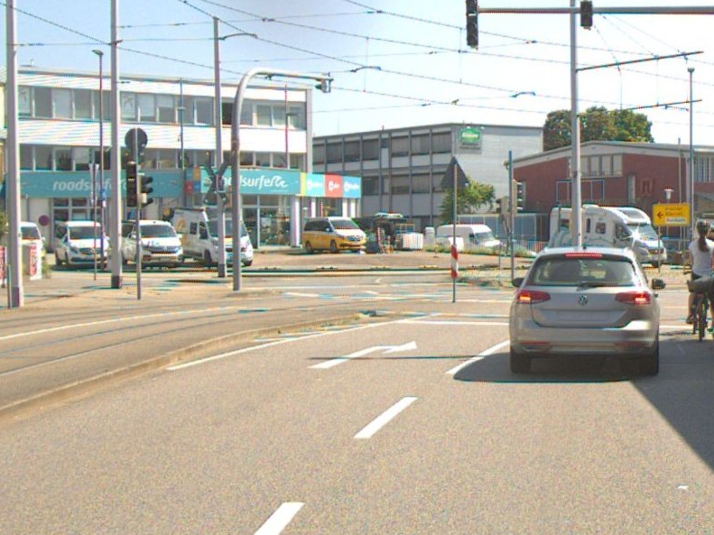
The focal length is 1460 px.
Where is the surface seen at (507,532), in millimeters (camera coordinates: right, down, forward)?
(807, 1360, 7803)

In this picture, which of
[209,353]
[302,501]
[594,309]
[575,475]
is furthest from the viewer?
[209,353]

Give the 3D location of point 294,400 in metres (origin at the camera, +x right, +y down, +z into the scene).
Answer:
(-0.60, 1.25, 14.63)

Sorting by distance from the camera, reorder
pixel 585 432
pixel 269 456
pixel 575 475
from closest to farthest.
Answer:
1. pixel 575 475
2. pixel 269 456
3. pixel 585 432

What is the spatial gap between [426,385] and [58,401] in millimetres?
3885

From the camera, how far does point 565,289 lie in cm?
1658

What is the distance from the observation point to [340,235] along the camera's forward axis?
3179 inches

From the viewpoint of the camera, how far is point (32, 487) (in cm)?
956

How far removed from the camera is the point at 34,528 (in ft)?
26.8

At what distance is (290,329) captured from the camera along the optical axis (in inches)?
1035

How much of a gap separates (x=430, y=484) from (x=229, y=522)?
5.37 feet

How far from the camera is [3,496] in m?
9.24

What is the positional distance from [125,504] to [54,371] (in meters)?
8.32

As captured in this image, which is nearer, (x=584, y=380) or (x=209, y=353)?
(x=584, y=380)

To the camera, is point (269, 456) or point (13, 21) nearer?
point (269, 456)

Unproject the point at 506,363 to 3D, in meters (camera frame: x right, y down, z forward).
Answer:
(1.95, 1.19, 18.95)

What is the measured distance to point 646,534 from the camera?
763cm

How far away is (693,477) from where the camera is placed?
31.4 feet

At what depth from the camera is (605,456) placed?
10.5 metres

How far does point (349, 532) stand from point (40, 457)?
12.4ft

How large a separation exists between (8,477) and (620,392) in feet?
23.4

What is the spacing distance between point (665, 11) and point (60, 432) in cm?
2234

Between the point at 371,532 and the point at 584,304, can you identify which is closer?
the point at 371,532
